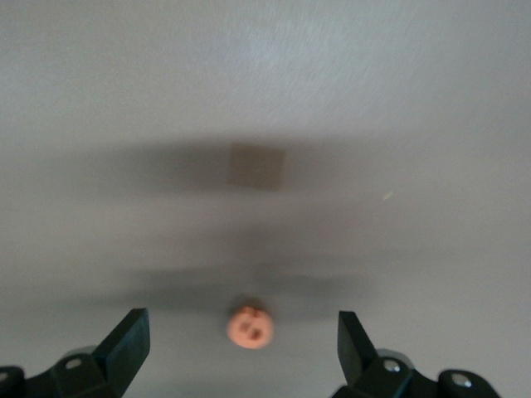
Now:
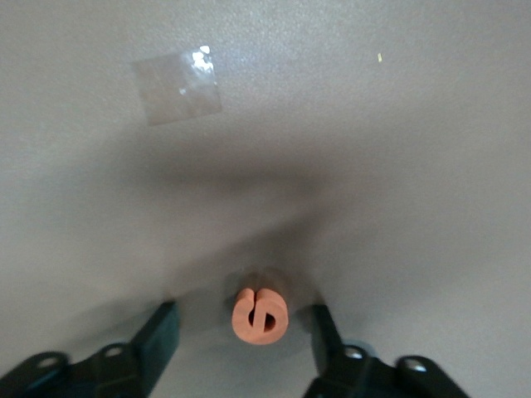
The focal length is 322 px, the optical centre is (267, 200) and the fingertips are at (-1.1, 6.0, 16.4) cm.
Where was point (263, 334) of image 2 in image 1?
[249, 341]
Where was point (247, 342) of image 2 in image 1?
[237, 343]
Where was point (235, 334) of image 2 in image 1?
[227, 334]
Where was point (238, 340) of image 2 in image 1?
[228, 338]
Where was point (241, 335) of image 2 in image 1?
[233, 336]
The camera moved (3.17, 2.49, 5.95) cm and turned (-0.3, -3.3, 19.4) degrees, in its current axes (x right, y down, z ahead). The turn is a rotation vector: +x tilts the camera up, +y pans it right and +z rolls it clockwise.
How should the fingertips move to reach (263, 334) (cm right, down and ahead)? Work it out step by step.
In image 1: (249, 341)
Lens distortion: small
With the camera's turn undone = (249, 341) rotated by (0.3, 3.3, -19.4) degrees = (315, 334)
Disparity in x = 315 − 263 = 52 px
Pixels from centre = 315 − 267 = 48 px
Depth = (focal length × move right − pixels from centre × move ahead) / disparity = (322 × 3.17 − 48 × 5.95) / 52 = (1020.74 − 285.6) / 52 = 735.14 / 52 = 14.1 cm
Right of the camera = (x − centre x) × depth / focal length = (263 − 267) × 14.1 / 322 = -0.2 cm
Down from the camera = (y − centre y) × depth / focal length = (334 − 200) × 14.1 / 322 = 5.9 cm
Offset = (right, down, depth) − fingertips = (-0.2, 5.9, 14.1) − (-1.1, 6.0, 16.4) = (0.9, -0.1, -2.3) cm
Would the fingertips close on that exact spot? yes
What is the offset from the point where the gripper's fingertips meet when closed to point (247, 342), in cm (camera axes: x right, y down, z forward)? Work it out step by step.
In image 1: (237, 343)
Lens distortion: small
With the camera's turn undone = (237, 343) rotated by (0.3, 3.3, -19.4) degrees = (304, 340)
Disparity in x = 304 − 247 = 57 px
Pixels from centre = 304 − 267 = 37 px
Depth = (focal length × move right − pixels from centre × move ahead) / disparity = (322 × 3.17 − 37 × 5.95) / 57 = (1020.74 − 220.15) / 57 = 800.59 / 57 = 14.0 cm
Right of the camera = (x − centre x) × depth / focal length = (247 − 267) × 14.0 / 322 = -0.9 cm
Down from the camera = (y − centre y) × depth / focal length = (342 − 200) × 14.0 / 322 = 6.2 cm
Offset = (right, down, depth) − fingertips = (-0.9, 6.2, 14.0) − (-1.1, 6.0, 16.4) = (0.2, 0.2, -2.4) cm
Would the fingertips close on that exact spot? yes
